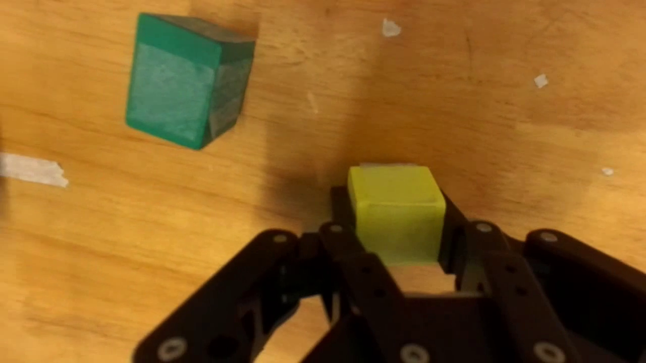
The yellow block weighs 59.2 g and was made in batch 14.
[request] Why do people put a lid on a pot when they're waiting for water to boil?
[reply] A lid traps heat and steam, so the water boils sooner.
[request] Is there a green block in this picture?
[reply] Yes, there is.
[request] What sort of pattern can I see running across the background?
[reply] Streaky wood grain
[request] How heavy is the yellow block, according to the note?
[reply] 59.2 g
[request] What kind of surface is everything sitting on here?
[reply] It's a light brown wooden surface, like a tabletop.
[request] What's the camera depth reading for the ragged pale strip near x=33, y=170?
[reply] 17.8 centimeters.
[request] depth from camera for the surface at x=591, y=209
[reply] 16.6 centimeters.
